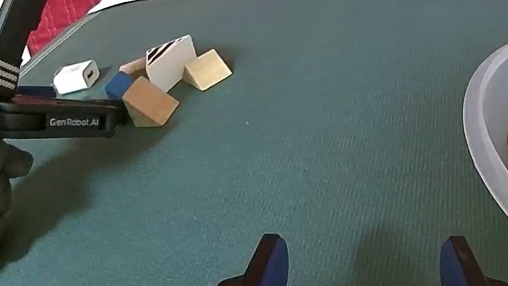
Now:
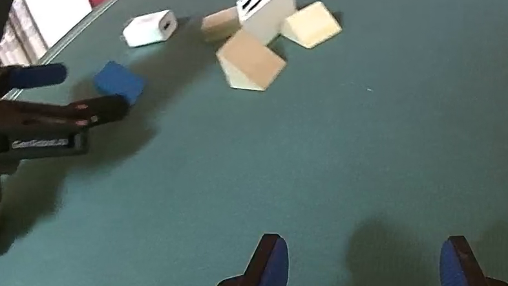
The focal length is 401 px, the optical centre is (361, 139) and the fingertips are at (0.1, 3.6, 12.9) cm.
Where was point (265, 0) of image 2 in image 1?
[168, 50]
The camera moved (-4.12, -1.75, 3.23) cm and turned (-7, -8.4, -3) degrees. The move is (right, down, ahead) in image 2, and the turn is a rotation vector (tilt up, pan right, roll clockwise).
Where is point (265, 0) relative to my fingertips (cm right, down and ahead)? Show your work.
In image 1: (168, 50)
Lens distortion: too large to triangulate
Estimated depth ≈ 27.3 cm
Right of the camera ≈ -7.0 cm
Down from the camera ≈ -10.1 cm
Offset = (right, down, depth) - fingertips = (-7.0, -10.1, 27.3) - (0.1, 3.6, 12.9) = (-7.1, -13.7, 14.4) cm
Between the fingers? no
